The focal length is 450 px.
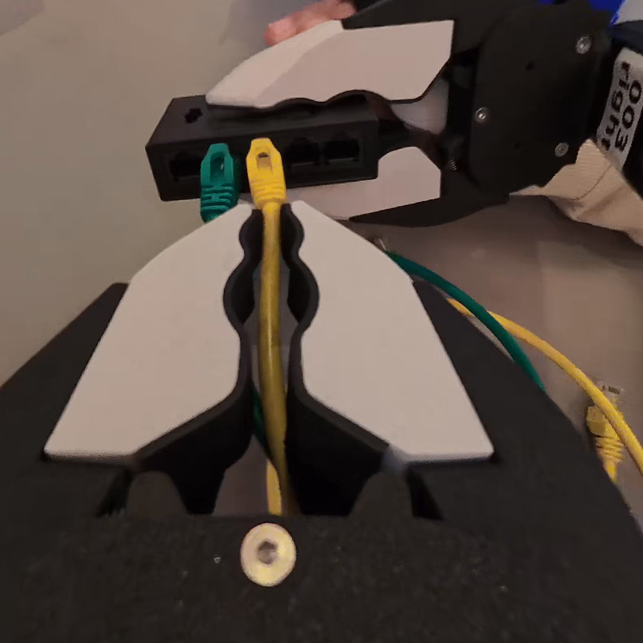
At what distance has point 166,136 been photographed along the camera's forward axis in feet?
0.493

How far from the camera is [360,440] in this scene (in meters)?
0.070

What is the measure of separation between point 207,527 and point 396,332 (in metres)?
0.046

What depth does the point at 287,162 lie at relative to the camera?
0.523 feet

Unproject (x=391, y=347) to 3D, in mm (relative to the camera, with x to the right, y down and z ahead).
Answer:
(12, 4, 83)

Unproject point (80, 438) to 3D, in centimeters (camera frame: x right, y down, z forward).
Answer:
(-3.5, 1.6, 6.5)

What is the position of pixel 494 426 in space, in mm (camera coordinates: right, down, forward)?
(25, 14, 73)

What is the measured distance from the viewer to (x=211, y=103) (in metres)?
0.154

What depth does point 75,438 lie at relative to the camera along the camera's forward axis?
0.065 metres

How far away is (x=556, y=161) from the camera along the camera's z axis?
19.3 centimetres

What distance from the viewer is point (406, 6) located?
5.55 inches

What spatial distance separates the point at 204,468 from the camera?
0.245 ft

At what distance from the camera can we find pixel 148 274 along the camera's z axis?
0.306 ft

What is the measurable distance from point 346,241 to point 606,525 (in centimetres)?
6.7
